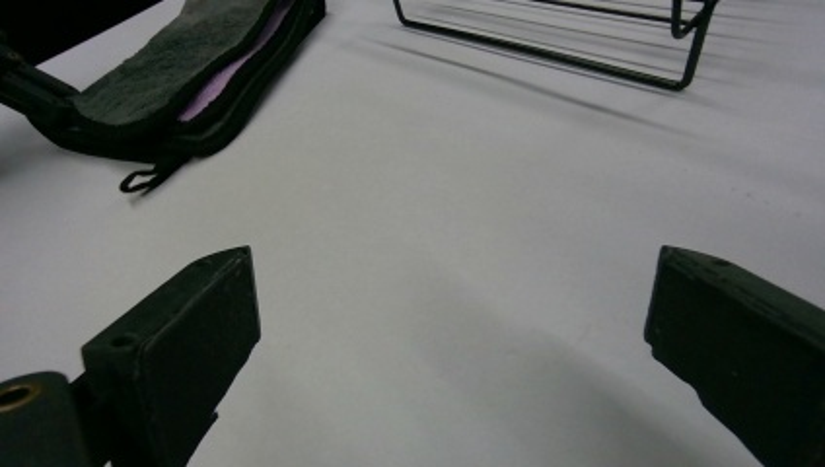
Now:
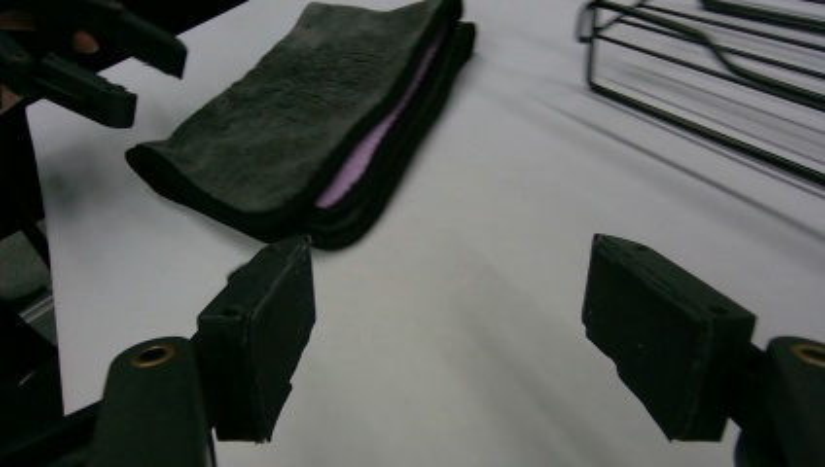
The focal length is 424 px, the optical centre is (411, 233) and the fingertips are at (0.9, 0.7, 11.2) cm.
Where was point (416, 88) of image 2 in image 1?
[270, 37]
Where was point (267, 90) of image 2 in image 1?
[153, 60]
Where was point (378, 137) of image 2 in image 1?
[235, 69]
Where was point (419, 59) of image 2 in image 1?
[272, 14]
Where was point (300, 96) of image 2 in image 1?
[180, 59]
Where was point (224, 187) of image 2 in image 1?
[102, 111]
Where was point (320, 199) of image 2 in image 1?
[183, 114]
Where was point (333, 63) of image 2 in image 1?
[208, 31]
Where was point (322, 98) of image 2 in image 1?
[197, 56]
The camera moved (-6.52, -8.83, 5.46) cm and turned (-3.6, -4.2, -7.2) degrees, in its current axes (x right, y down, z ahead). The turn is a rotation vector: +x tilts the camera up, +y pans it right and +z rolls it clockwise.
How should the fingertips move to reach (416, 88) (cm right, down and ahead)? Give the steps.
In image 1: (270, 37)
Lens distortion: small
Without the rotation = (270, 37) rotated by (3.6, 4.2, 7.2) degrees = (327, -7)
Parallax in y = -7 - 88 = -95 px
Pixels from centre = -7 - 233 = -240 px
Depth = (focal length * move down - pixels from centre * move ahead) / parallax = (424 * (-8.83) - (-240) * 5.46) / (-95) = (-3743.92 - (-1310.4)) / (-95) = -2433.52 / (-95) = 25.6 cm
Right of the camera = (x - centre x) * depth / focal length = (416 - 411) * 25.6 / 424 = 0.3 cm
Down from the camera = (y - centre y) * depth / focal length = (88 - 233) * 25.6 / 424 = -8.8 cm
From the fingertips = (right, down, depth) - fingertips = (0.3, -8.8, 25.6) - (0.9, 0.7, 11.2) = (-0.6, -9.5, 14.4) cm
Between the fingers? no
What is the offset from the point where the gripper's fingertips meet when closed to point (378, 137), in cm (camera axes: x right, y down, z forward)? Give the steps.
In image 1: (235, 69)
Lens distortion: small
Without the rotation = (235, 69) rotated by (3.6, 4.2, 7.2) degrees = (289, 23)
Parallax in y = 23 - 137 = -114 px
Pixels from centre = 23 - 233 = -210 px
Depth = (focal length * move down - pixels from centre * move ahead) / parallax = (424 * (-8.83) - (-210) * 5.46) / (-114) = (-3743.92 - (-1146.6)) / (-114) = -2597.32 / (-114) = 22.8 cm
Right of the camera = (x - centre x) * depth / focal length = (378 - 411) * 22.8 / 424 = -1.8 cm
Down from the camera = (y - centre y) * depth / focal length = (137 - 233) * 22.8 / 424 = -5.2 cm
From the fingertips = (right, down, depth) - fingertips = (-1.8, -5.2, 22.8) - (0.9, 0.7, 11.2) = (-2.7, -5.9, 11.6) cm
Between the fingers? no
